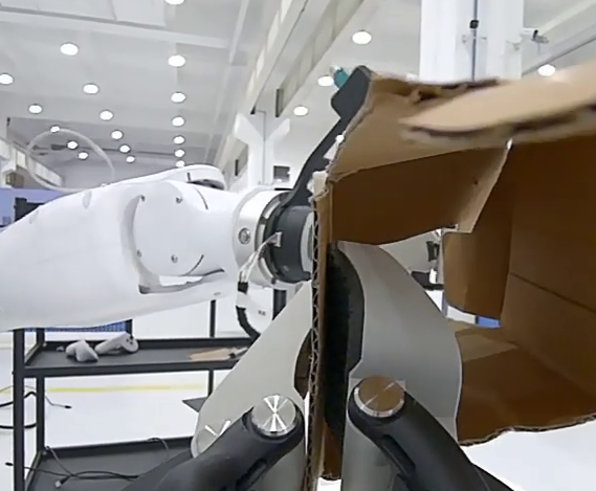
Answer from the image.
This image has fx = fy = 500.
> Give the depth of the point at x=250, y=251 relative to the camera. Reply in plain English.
It's 38 cm away.
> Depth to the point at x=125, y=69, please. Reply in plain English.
That's 539 cm.
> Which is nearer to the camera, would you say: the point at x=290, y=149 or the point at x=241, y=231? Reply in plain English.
That would be the point at x=241, y=231.
